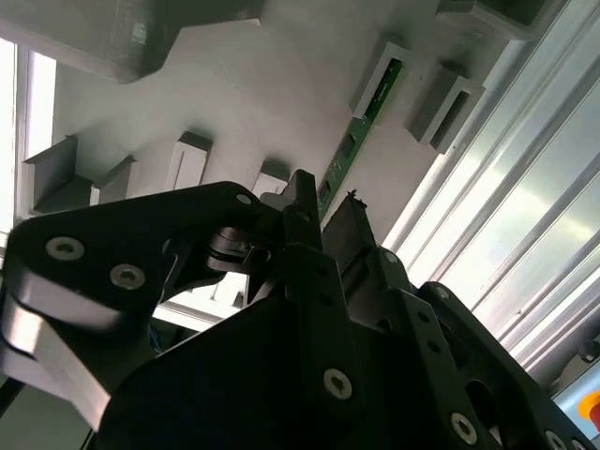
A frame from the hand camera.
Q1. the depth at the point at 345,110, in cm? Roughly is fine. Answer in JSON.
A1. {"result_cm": 20}

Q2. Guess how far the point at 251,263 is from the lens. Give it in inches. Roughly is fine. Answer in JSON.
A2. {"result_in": 4}

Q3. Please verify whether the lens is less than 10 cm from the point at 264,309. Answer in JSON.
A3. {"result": true}

